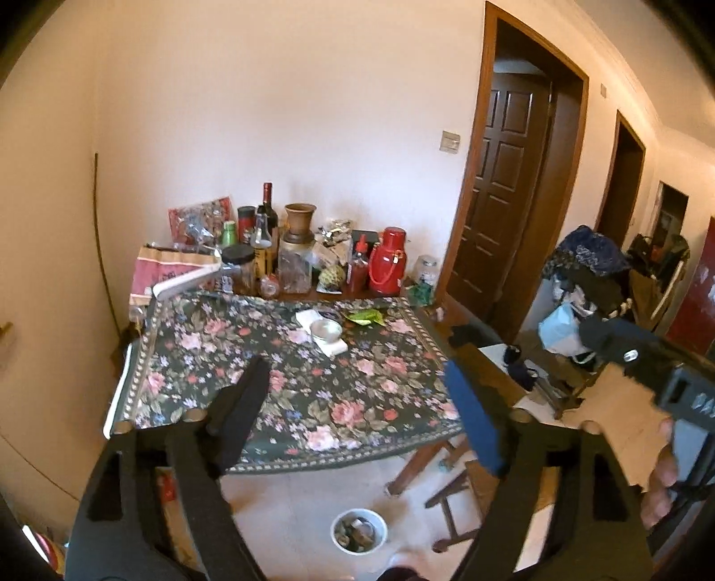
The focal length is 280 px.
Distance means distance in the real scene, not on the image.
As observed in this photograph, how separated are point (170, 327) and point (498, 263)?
1.97 m

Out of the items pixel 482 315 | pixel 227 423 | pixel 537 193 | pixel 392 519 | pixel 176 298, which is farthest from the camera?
pixel 482 315

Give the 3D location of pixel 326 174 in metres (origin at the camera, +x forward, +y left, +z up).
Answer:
(0.912, 0.112, 0.400)

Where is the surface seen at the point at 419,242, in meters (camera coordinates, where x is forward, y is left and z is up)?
(1.161, -0.268, 0.194)

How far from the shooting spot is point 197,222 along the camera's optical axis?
0.83 meters

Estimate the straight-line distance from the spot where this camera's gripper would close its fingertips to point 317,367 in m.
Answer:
0.44

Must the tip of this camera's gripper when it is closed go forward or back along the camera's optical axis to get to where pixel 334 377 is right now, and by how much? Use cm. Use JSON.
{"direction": "forward", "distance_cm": 39.4}

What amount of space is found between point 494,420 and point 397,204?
3.420 feet

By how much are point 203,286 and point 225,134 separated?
1.710 feet

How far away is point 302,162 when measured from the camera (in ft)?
2.84

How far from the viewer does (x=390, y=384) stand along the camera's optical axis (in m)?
0.52

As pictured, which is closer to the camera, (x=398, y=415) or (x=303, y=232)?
(x=398, y=415)

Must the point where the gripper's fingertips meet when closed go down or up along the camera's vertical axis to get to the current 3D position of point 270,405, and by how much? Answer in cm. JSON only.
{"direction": "down", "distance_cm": 17.7}

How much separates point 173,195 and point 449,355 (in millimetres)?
1019

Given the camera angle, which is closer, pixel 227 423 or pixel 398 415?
pixel 227 423

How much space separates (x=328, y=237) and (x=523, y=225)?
1.37 metres

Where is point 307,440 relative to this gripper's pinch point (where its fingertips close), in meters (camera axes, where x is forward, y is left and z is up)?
(0.264, 0.082, -0.215)

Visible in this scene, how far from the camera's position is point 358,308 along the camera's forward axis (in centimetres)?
73.3

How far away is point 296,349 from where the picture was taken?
0.58 metres

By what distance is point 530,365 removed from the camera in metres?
1.54

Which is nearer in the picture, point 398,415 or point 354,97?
point 398,415

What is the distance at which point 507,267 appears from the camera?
1.75m

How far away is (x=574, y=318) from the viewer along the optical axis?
3.634ft

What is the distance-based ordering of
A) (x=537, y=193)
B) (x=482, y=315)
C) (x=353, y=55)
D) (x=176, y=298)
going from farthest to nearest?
(x=482, y=315)
(x=537, y=193)
(x=353, y=55)
(x=176, y=298)

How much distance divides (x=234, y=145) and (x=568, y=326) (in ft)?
5.64

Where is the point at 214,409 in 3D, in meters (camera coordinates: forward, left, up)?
(0.079, 0.050, -0.042)

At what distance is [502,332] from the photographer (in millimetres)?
1859
